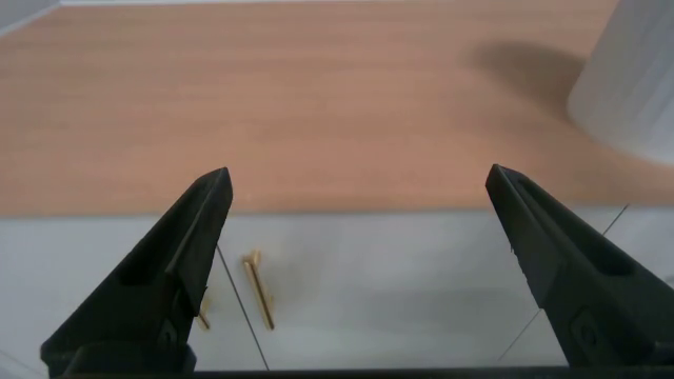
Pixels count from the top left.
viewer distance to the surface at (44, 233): 30.8 cm.
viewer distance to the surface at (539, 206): 10.5 cm.
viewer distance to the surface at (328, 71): 47.3 cm.
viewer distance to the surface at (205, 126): 36.6 cm.
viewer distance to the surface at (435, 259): 37.2 cm.
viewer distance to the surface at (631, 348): 6.6 cm.
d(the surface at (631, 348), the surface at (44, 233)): 40.5 cm.
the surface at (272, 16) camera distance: 66.0 cm.
